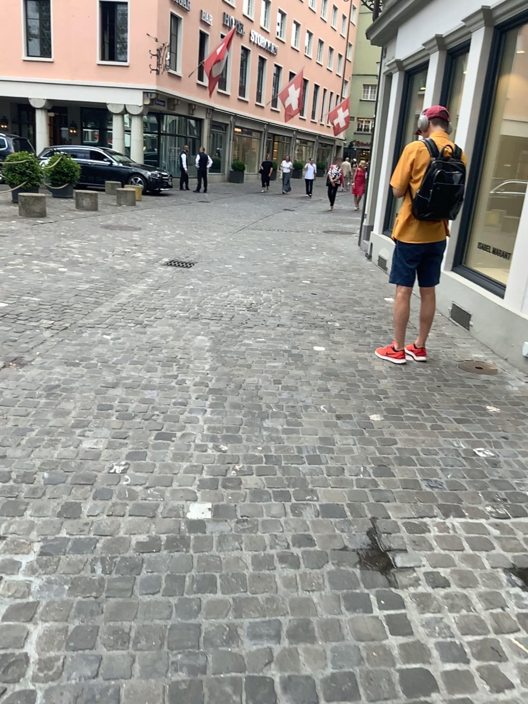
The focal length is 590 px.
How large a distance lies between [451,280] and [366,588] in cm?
344

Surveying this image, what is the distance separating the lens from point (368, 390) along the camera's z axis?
3625 millimetres

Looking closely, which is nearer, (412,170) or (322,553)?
(322,553)

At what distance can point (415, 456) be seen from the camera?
281 cm

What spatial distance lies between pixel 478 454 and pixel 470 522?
648mm

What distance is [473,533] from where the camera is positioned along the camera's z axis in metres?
2.23

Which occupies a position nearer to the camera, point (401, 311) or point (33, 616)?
point (33, 616)

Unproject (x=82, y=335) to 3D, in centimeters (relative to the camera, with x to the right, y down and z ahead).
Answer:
(-132, -6, 429)

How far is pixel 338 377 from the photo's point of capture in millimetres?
3832

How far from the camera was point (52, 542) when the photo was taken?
207 centimetres

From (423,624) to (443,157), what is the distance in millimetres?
2901

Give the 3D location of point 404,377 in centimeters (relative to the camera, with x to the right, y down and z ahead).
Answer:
(94, 22, 391)

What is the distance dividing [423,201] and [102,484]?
265 centimetres

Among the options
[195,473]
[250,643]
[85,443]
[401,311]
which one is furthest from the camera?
[401,311]

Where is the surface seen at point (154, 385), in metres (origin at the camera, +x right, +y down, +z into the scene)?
(-0.65, 0.24, 3.51)

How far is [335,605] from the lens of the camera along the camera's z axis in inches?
72.3

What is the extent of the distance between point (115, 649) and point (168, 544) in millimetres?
480

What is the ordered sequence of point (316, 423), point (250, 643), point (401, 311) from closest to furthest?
1. point (250, 643)
2. point (316, 423)
3. point (401, 311)

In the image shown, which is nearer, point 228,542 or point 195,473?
point 228,542

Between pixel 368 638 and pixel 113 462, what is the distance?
4.50ft

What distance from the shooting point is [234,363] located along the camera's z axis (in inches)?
157

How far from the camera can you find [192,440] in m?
2.86

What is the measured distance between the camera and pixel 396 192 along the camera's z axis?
12.6ft
